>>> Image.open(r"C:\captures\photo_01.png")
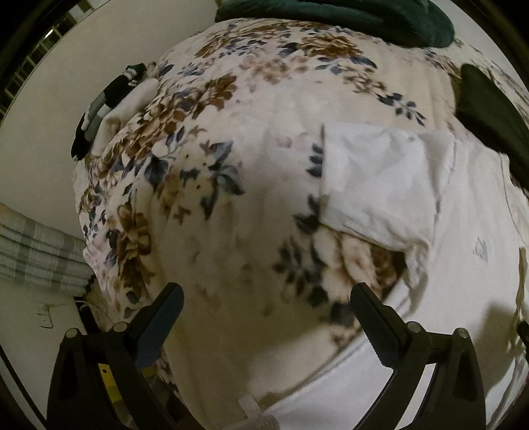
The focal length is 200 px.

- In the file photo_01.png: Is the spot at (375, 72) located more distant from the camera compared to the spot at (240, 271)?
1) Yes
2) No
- 1
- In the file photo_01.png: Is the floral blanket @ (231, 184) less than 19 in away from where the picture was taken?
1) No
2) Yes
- 2
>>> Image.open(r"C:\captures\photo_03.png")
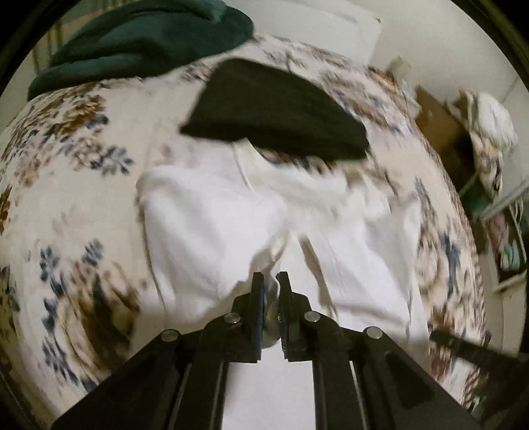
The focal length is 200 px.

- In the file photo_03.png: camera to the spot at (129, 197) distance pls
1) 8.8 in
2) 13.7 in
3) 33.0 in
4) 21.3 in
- 1
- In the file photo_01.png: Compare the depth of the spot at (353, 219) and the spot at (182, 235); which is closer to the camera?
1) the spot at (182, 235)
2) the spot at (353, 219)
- 2
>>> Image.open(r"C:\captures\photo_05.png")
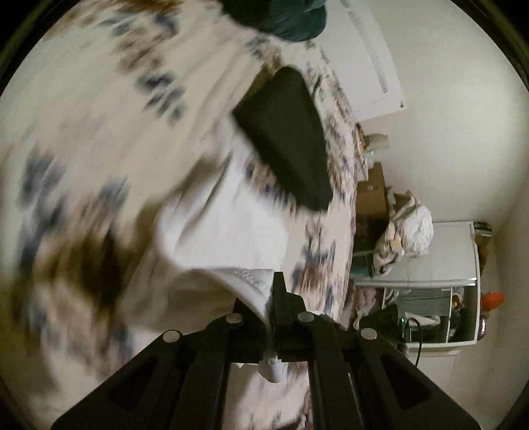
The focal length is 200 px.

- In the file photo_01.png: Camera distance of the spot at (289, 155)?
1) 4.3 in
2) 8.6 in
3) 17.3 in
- 2
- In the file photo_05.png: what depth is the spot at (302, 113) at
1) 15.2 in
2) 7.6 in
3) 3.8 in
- 1
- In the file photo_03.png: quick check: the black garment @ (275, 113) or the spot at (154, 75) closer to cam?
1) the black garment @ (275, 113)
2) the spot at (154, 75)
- 1
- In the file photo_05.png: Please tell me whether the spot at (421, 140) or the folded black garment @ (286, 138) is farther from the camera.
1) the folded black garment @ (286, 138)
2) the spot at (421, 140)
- 2
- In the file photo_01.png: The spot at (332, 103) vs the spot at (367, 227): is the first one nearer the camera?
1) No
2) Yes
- 1
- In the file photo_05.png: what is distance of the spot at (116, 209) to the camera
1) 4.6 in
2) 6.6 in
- 2
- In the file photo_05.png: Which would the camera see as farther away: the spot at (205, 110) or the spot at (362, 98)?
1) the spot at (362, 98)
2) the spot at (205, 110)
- 1
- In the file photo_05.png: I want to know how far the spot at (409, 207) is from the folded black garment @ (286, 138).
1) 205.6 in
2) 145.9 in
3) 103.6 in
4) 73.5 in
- 4
